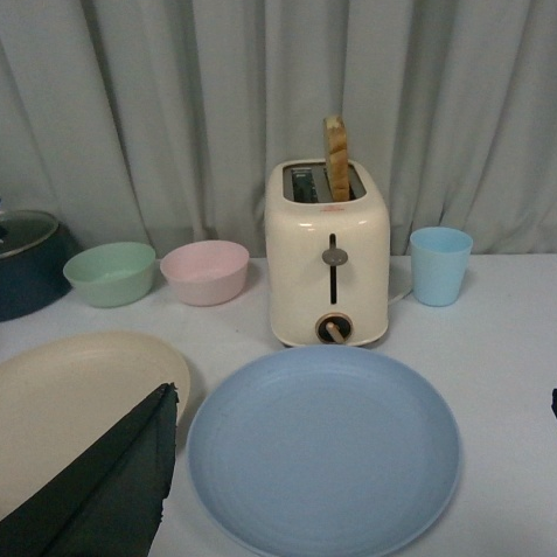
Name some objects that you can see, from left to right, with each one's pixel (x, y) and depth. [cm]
- green bowl: [111, 274], 68.0 cm
- pink bowl: [203, 272], 67.9 cm
- cream toaster: [328, 258], 43.8 cm
- blue plate: [335, 451], 40.4 cm
- bread slice: [335, 141], 48.4 cm
- blue cup: [439, 255], 55.7 cm

